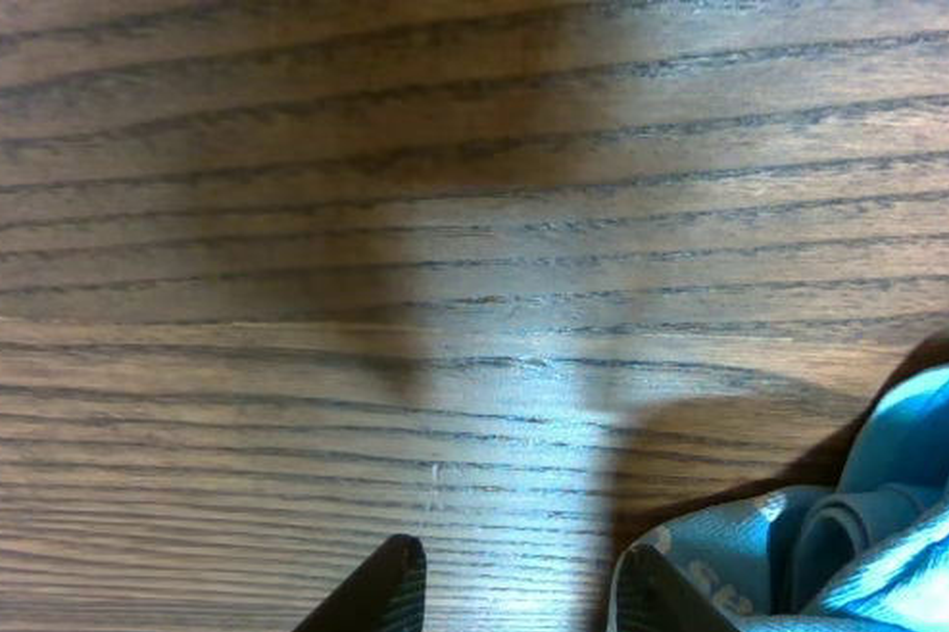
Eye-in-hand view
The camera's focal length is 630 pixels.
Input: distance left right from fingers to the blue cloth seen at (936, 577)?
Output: right 67 mm
